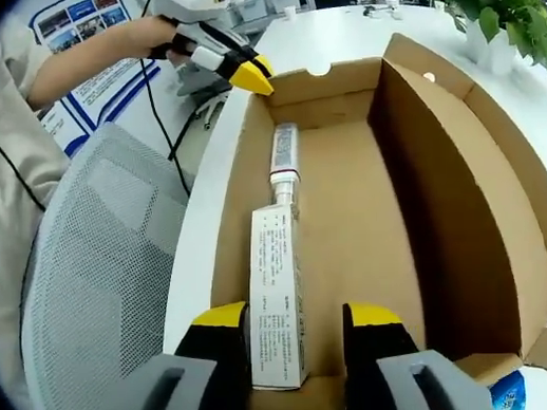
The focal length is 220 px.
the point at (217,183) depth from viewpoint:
290 millimeters
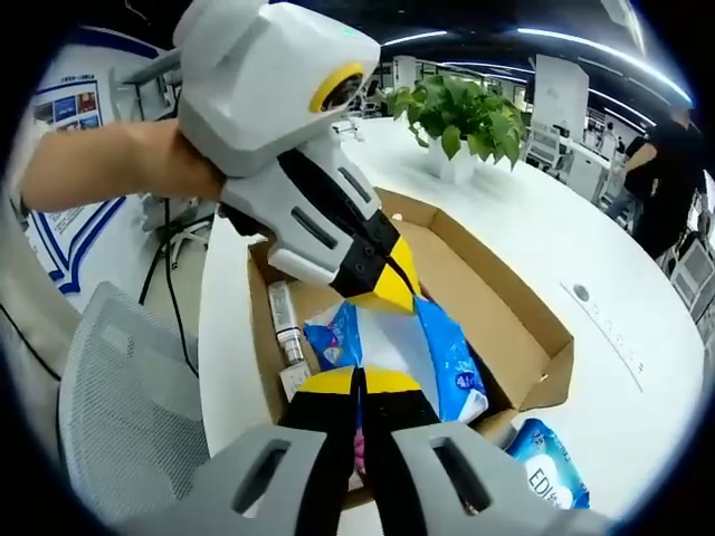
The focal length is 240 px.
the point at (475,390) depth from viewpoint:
123 millimeters
